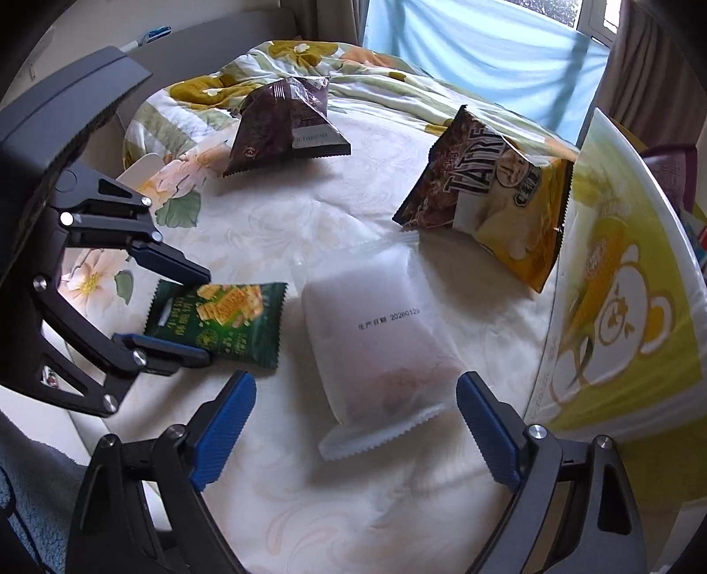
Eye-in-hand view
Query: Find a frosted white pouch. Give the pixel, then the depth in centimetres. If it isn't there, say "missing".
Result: (379, 340), 11.4 cm
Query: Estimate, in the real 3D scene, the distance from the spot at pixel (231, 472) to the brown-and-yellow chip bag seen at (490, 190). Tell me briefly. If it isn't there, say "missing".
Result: Best guess: 22.3 cm.
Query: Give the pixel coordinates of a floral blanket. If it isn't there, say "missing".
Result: (207, 93)
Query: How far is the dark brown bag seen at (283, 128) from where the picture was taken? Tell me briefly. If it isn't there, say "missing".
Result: 19.6 cm from the camera.
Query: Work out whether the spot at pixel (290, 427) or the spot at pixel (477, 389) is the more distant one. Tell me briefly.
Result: Probably the spot at pixel (290, 427).
